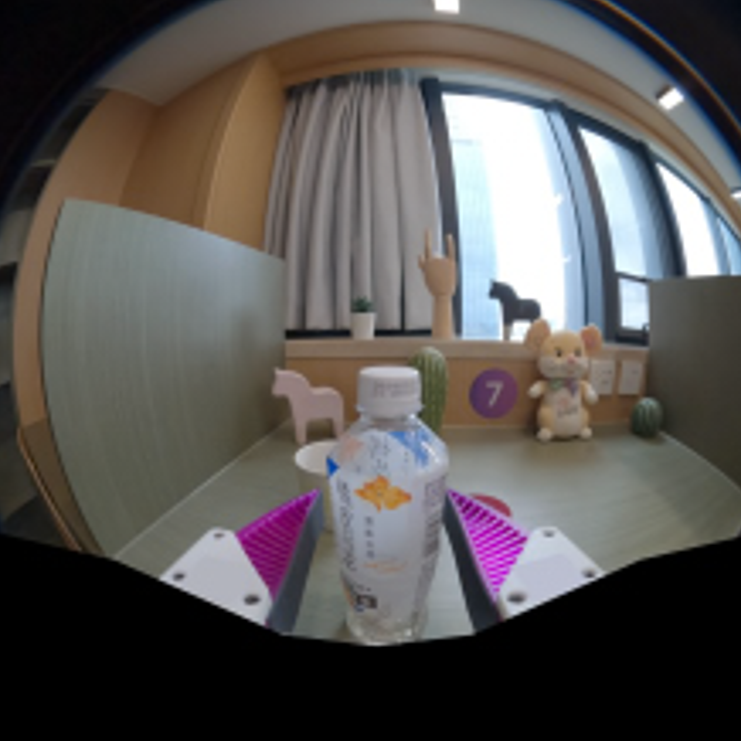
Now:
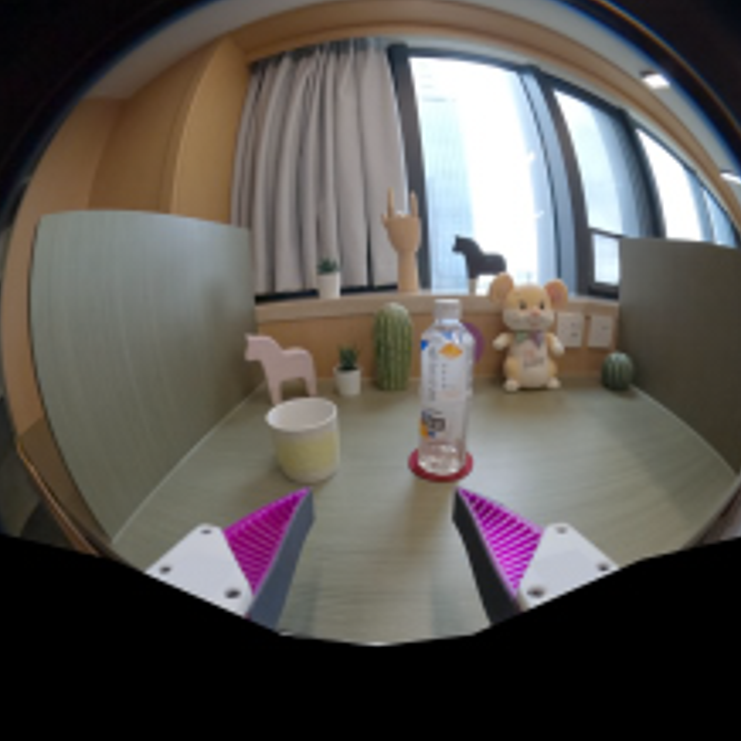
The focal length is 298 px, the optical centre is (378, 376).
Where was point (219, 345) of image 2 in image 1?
[245, 375]
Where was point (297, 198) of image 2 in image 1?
[332, 234]
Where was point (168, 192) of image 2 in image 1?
[202, 211]
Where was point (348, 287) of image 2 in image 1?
[381, 329]
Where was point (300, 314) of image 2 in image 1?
[331, 352]
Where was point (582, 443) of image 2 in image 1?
[617, 491]
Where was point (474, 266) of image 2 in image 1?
[509, 312]
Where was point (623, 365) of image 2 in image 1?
[653, 410]
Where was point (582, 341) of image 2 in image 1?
[613, 388]
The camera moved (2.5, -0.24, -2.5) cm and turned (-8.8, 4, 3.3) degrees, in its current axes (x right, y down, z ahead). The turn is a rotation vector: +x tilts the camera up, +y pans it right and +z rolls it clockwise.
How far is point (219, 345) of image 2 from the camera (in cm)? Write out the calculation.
In image 1: (245, 375)
Lens distortion: too large to triangulate
Depth: about 53.8 cm
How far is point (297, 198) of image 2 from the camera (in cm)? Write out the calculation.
In image 1: (332, 234)
Lens distortion: too large to triangulate
Depth: about 85.4 cm
